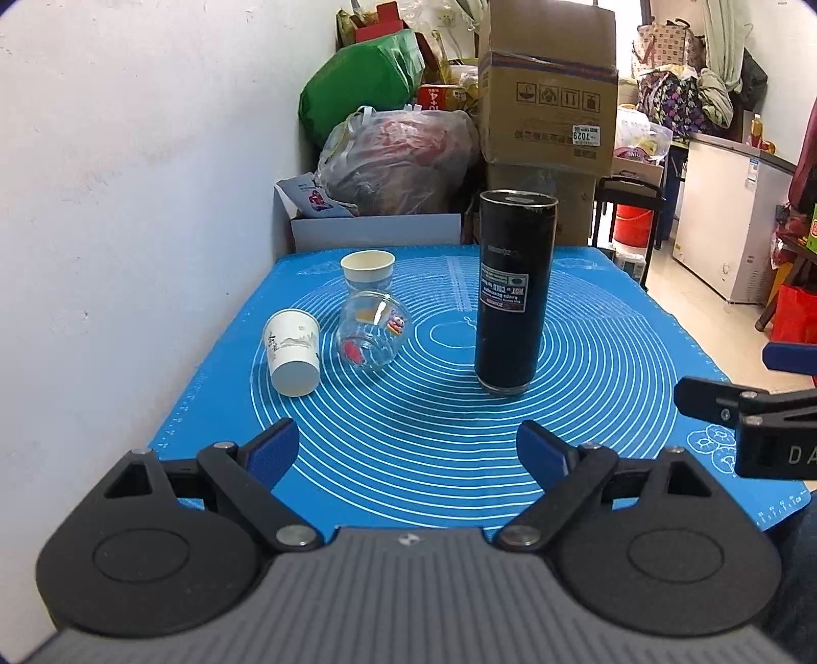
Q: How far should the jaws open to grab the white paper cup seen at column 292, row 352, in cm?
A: Roughly 5.8 centimetres.
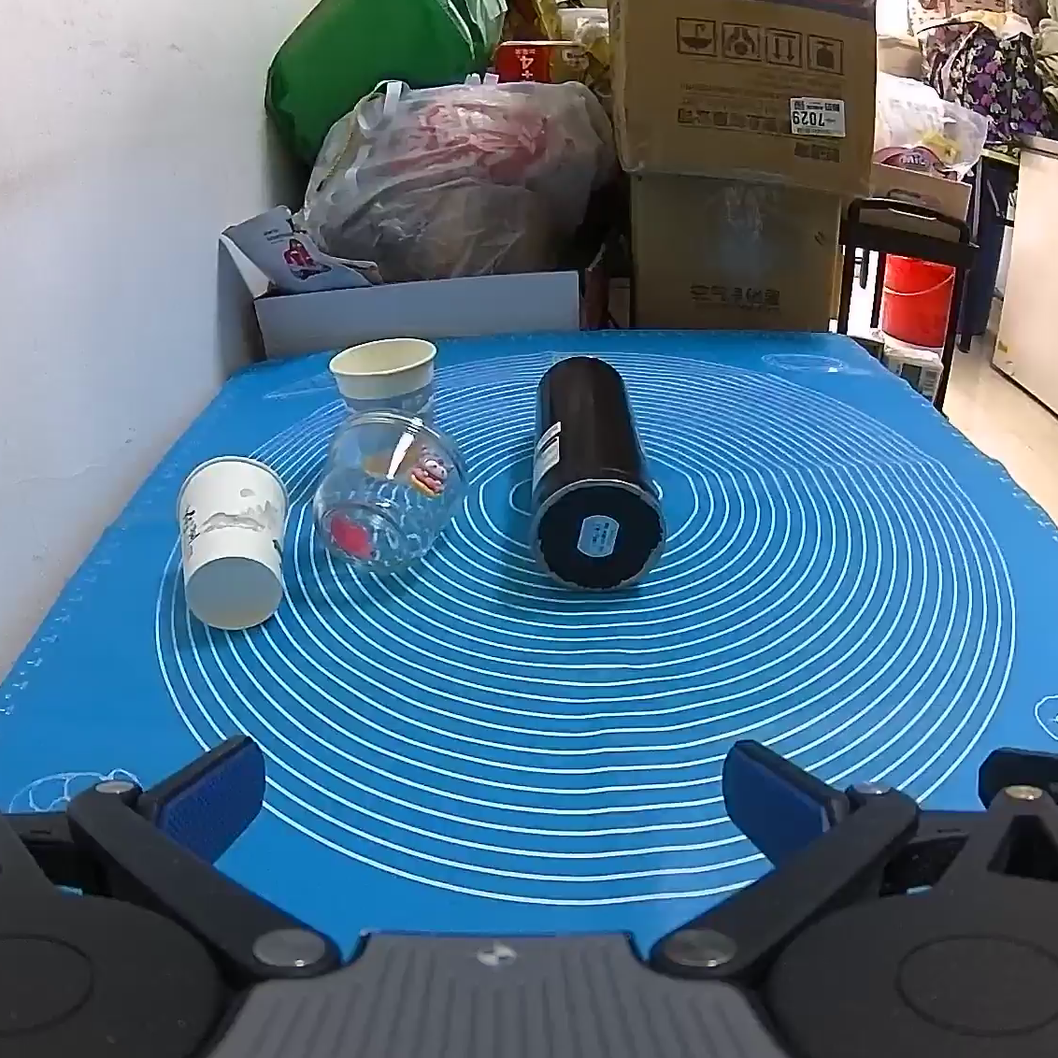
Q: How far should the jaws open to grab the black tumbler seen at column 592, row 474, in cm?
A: Roughly 5.9 centimetres.
